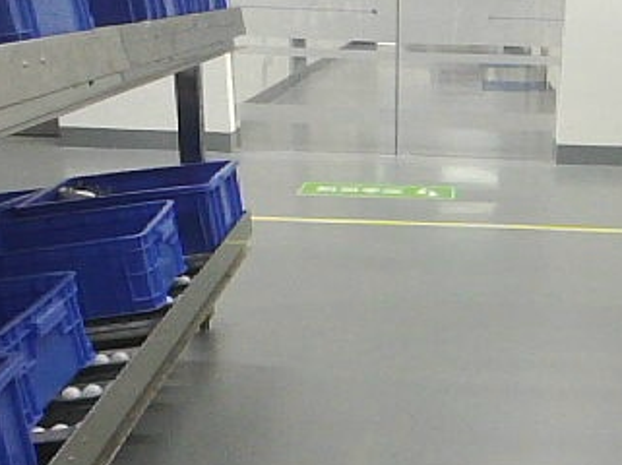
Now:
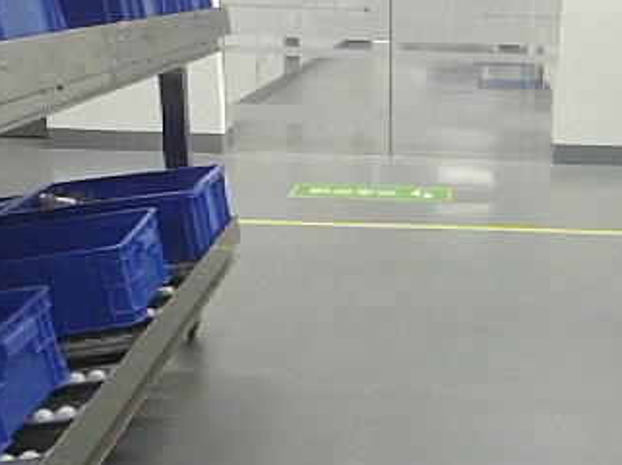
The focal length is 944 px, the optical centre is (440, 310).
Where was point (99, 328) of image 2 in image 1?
[121, 313]
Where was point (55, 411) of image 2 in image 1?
[82, 389]
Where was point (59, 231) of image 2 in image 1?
[81, 222]
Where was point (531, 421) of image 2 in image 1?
[533, 408]
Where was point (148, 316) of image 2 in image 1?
[166, 303]
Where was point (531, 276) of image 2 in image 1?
[534, 271]
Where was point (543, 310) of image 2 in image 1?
[545, 305]
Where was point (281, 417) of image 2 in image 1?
[292, 403]
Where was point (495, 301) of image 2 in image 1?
[498, 295]
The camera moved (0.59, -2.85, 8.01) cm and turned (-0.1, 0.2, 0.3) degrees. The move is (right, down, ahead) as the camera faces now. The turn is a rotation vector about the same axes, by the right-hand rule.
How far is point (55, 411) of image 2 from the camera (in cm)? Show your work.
Match in image 1: (82, 389)
Lens distortion: small
With the camera's turn undone = (82, 389) rotated by (0.1, -0.2, -0.3) degrees = (79, 389)
Disparity in x = 79 − 55 = 24 px
Pixels from centre = 79 − 440 = -361 px
Depth = (focal length × move right − pixels from centre × move ahead) / disparity = (944 × 0.59 − (-361) × 8.01) / 24 = (556.96 − (-2891.61)) / 24 = 3448.57 / 24 = 143.7 cm
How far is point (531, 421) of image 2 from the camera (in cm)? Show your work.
Match in image 1: (533, 408)
Lens distortion: small
With the camera's turn undone = (533, 408) rotated by (0.1, -0.2, -0.3) degrees = (530, 406)
Disparity in y = 406 − 421 = -15 px
Pixels from centre = 406 − 310 = 96 px
Depth = (focal length × move down − pixels from centre × move ahead) / disparity = (944 × (-2.85) − 96 × 8.01) / (-15) = (-2690.4 − 768.96) / (-15) = -3459.36 / (-15) = 230.6 cm
